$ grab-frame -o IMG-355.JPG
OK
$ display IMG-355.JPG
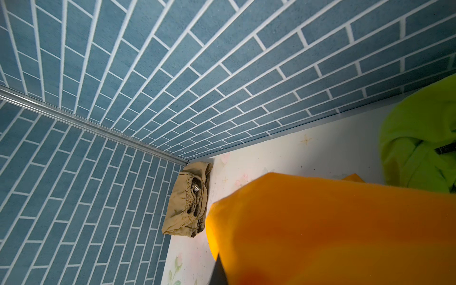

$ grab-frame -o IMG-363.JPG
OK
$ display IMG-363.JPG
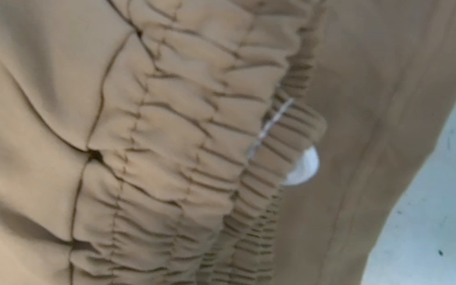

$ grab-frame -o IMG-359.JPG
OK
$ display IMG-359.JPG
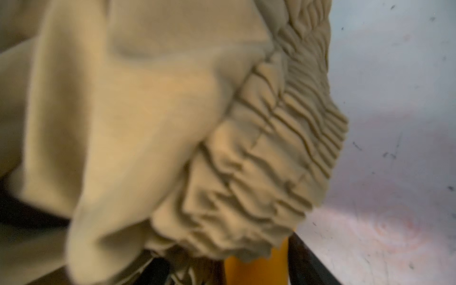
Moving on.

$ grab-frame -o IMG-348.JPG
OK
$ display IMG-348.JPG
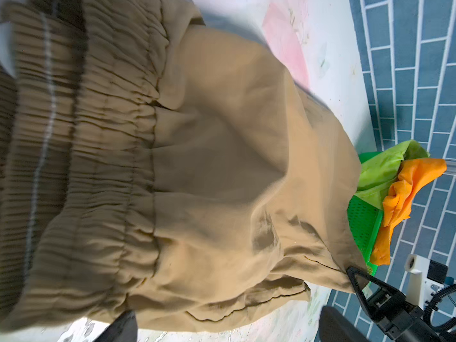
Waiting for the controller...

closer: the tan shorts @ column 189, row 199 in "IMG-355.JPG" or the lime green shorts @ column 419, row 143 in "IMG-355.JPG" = lime green shorts
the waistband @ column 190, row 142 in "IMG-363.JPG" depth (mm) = 100
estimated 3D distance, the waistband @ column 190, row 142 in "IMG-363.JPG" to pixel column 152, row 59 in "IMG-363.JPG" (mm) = 27
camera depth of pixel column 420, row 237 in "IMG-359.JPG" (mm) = 128
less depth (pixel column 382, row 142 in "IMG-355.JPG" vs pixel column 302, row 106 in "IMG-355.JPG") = pixel column 382, row 142 in "IMG-355.JPG"
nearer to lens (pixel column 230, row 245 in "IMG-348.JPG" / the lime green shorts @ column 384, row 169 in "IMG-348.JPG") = pixel column 230, row 245 in "IMG-348.JPG"
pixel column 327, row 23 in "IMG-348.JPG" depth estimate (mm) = 351
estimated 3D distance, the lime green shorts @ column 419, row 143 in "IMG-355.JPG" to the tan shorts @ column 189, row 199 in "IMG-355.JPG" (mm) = 681
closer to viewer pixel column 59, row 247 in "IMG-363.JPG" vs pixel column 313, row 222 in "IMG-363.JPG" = pixel column 59, row 247 in "IMG-363.JPG"
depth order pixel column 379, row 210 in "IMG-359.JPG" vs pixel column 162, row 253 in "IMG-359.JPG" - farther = pixel column 379, row 210 in "IMG-359.JPG"
